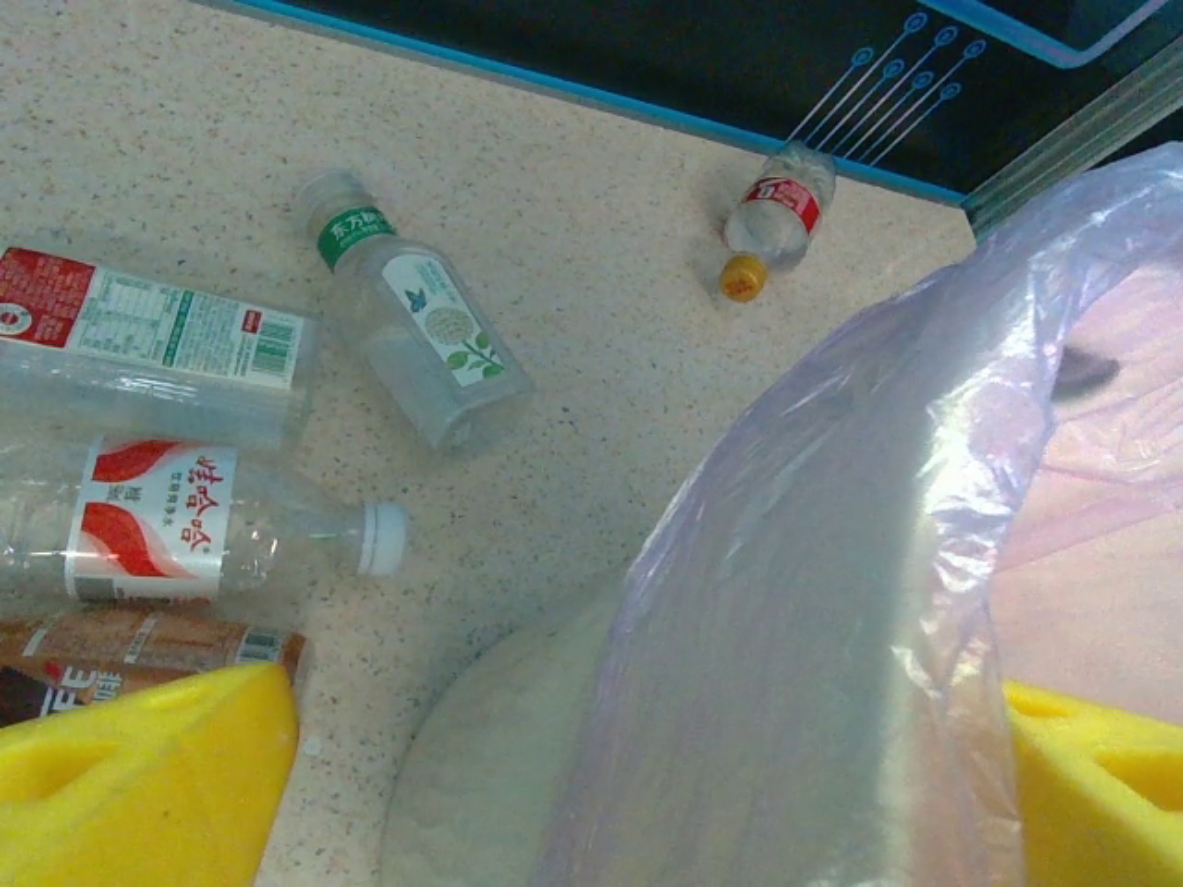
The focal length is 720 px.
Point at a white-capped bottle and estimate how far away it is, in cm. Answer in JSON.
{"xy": [409, 315], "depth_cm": 33.8}
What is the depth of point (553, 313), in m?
0.453
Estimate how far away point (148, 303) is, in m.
0.286
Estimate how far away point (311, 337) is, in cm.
31.2
